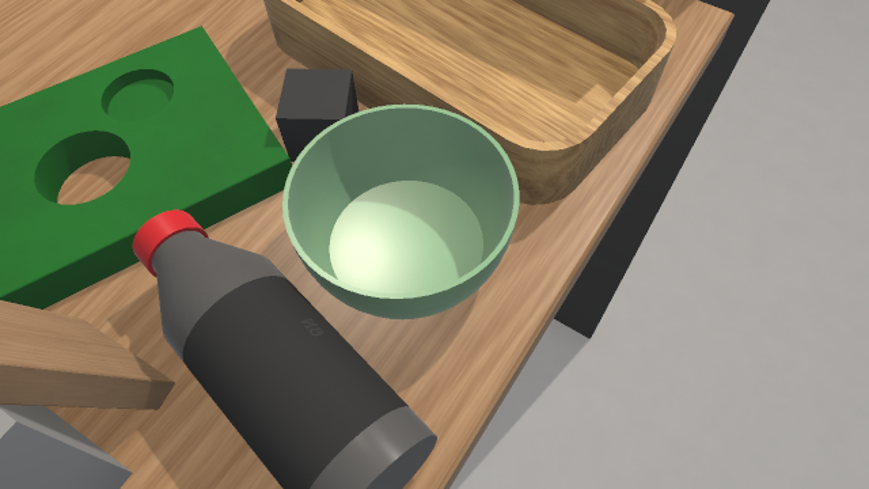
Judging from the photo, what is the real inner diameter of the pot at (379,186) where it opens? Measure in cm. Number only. 9.9
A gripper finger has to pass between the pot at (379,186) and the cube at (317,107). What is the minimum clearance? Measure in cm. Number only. 1.1
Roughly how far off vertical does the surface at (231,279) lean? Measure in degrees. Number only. 74
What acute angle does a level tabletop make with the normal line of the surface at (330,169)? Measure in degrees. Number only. 13
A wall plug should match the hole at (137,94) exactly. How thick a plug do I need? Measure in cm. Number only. 4.0
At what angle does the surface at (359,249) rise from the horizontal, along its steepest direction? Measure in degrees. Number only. 0
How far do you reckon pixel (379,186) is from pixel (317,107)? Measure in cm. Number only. 5.1
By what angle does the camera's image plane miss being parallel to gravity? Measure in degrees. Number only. 59
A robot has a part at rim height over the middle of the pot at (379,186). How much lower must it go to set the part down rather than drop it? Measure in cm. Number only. 4.4
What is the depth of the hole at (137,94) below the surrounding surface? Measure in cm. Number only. 0.8
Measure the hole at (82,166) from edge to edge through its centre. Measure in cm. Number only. 4.8
